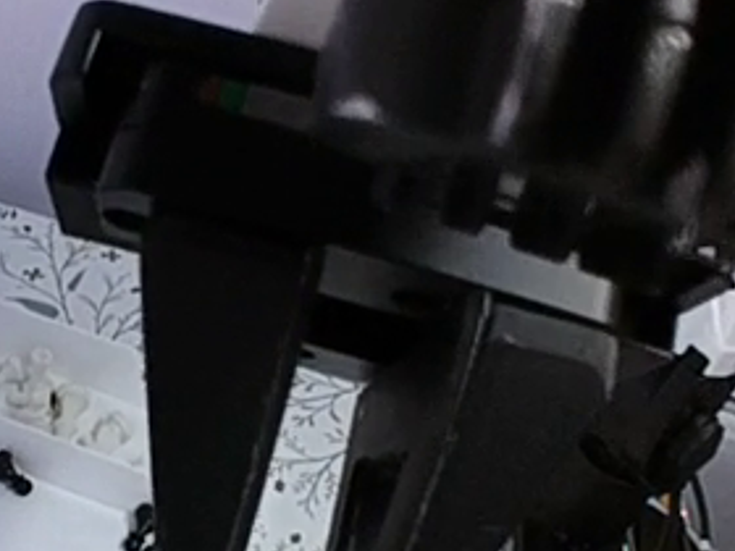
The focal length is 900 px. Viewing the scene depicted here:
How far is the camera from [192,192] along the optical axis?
0.106m

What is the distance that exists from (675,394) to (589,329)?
1.063 feet

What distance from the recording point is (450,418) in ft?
0.373

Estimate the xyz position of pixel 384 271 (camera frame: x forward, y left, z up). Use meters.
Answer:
(0.115, -0.002, 0.001)

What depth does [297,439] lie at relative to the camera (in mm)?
505

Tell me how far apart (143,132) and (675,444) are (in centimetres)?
37.8

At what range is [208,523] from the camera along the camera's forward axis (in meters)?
0.107

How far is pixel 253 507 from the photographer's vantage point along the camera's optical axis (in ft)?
0.358

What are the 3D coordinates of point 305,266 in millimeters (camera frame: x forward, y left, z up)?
(108, 7, 1)

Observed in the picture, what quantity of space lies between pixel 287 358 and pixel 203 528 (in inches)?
0.94

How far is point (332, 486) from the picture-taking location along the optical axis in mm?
482

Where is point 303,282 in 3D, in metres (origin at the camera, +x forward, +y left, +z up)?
(0.108, 0.008, -0.001)

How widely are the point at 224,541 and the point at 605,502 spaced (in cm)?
39.9

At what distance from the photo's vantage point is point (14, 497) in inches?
15.60

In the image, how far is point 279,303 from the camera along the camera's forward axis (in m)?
0.107

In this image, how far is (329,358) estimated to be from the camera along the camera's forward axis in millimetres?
154

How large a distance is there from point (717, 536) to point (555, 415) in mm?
509
